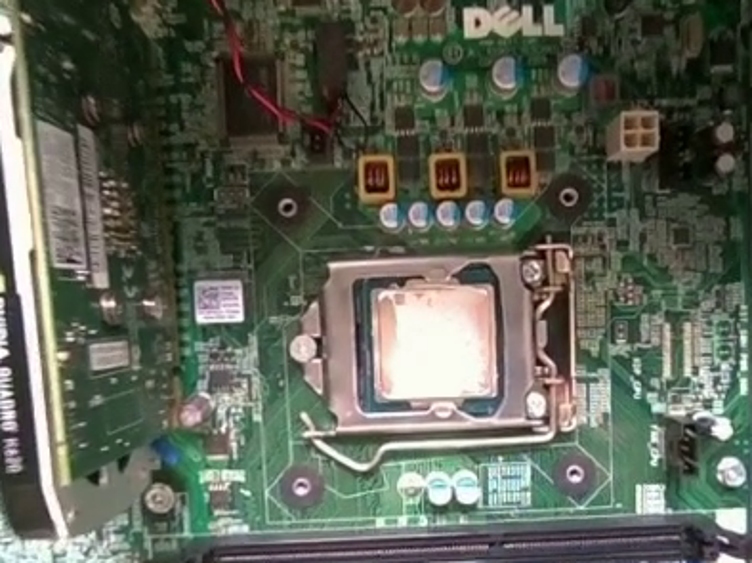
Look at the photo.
The real-world distance between the motherboard at (292, 228) and the CPU socket at (438, 348) is approximately 0.050 m.
Lengthwise, the CPU socket at (438, 348) comes in at around 0.073 m.
A grasp on the CPU socket at (438, 348) requires a jaw opening of about 0.051 m.
The scene depth at the motherboard at (292, 228) is 0.201 m.
